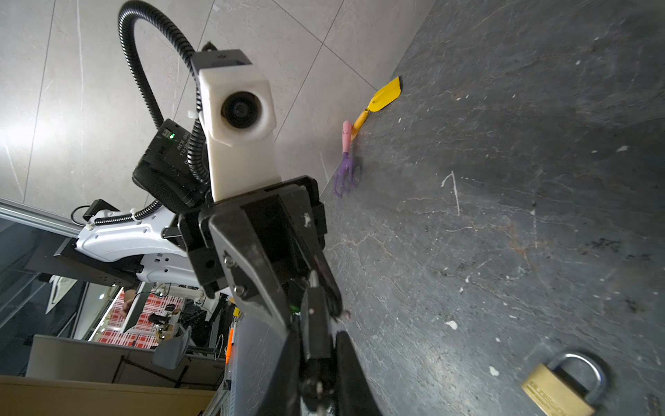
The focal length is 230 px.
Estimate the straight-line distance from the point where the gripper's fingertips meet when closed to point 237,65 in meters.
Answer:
0.129

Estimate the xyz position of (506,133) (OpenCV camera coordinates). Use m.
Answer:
(0.239, -0.088, 0.293)

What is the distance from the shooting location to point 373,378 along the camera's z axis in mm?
329

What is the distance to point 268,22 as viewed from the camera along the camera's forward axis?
56.4 centimetres

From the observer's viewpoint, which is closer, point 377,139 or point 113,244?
point 113,244

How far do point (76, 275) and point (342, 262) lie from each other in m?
0.448

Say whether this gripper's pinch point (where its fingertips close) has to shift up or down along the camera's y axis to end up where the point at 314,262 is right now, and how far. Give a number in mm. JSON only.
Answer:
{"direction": "up", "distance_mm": 21}

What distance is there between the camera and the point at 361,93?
2.238ft

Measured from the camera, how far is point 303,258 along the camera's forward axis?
145 mm

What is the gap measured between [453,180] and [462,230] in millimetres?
75

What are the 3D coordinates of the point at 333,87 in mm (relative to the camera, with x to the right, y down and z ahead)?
(44, -322, 659)

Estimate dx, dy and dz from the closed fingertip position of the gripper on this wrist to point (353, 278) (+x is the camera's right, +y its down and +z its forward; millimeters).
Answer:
(68, 74, 347)

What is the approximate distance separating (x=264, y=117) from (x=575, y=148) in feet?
0.996

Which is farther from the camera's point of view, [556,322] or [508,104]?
[508,104]

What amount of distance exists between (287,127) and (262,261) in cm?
61.0

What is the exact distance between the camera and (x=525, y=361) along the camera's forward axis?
207mm

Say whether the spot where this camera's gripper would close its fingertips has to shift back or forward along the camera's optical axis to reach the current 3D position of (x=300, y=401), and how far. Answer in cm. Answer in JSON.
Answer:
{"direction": "back", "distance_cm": 3.3}

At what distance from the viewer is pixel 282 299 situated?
0.375 feet

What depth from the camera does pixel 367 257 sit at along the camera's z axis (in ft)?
1.404

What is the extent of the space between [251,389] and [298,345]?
687mm

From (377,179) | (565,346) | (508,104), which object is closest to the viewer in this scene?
(565,346)

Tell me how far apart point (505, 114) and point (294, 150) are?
520mm

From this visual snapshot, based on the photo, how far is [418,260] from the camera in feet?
1.102

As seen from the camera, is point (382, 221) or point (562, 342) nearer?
point (562, 342)

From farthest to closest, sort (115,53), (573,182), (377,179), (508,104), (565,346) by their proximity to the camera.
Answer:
(115,53)
(377,179)
(508,104)
(573,182)
(565,346)

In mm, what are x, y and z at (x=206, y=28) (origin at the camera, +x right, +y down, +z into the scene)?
(-260, -395, 545)

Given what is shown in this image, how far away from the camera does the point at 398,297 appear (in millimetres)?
342
